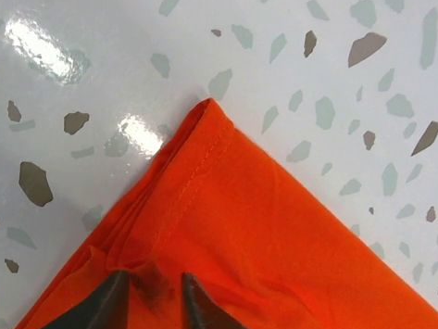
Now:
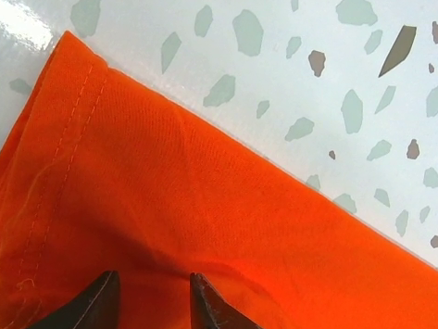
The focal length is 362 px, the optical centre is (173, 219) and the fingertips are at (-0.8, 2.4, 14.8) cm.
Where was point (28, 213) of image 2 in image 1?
[155, 226]
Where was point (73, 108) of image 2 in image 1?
[207, 153]
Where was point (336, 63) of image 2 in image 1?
[382, 142]
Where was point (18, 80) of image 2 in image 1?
[163, 125]
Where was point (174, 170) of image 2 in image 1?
[262, 208]
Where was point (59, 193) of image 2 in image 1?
[182, 214]
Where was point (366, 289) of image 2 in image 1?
[385, 324]
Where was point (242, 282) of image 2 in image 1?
[296, 303]
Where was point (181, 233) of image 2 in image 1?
[258, 257]
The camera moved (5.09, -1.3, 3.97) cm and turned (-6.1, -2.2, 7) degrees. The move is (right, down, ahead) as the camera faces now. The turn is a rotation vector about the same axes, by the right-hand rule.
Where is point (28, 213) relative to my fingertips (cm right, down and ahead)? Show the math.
In image 1: (155, 226)
Lens distortion: small
Without the rotation = (155, 226) rotated by (6.1, 2.2, -7) degrees = (167, 189)
Disparity in x = 167 − 28 = 139 px
Pixels from centre = 167 − 173 = -6 px
Depth = (focal length × move right − pixels from centre × move ahead) / disparity = (362 × 5.09 − (-6) × 3.97) / 139 = (1842.58 − (-23.82)) / 139 = 1866.4 / 139 = 13.4 cm
Right of the camera = (x − centre x) × depth / focal length = (28 − 173) × 13.4 / 362 = -5.4 cm
Down from the camera = (y − centre y) × depth / focal length = (213 − 219) × 13.4 / 362 = -0.2 cm
Offset = (right, down, depth) − fingertips = (-5.4, -0.2, 13.4) − (-0.8, 2.4, 14.8) = (-4.6, -2.6, -1.4) cm
Is that point where the fingertips would close? no
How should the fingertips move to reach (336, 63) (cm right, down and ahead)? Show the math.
In image 1: (382, 142)
Lens distortion: small
Without the rotation = (382, 142) rotated by (6.1, 2.2, -7) degrees = (394, 71)
Disparity in x = 394 − 336 = 58 px
Pixels from centre = 394 − 173 = 221 px
Depth = (focal length × move right − pixels from centre × move ahead) / disparity = (362 × 5.09 − 221 × 3.97) / 58 = (1842.58 − 877.37) / 58 = 965.21 / 58 = 16.6 cm
Right of the camera ≈ 7.6 cm
Down from the camera ≈ -7.3 cm
Offset = (right, down, depth) − fingertips = (7.6, -7.3, 16.6) − (-0.8, 2.4, 14.8) = (8.4, -9.7, 1.8) cm
Is that point where the fingertips would close? no
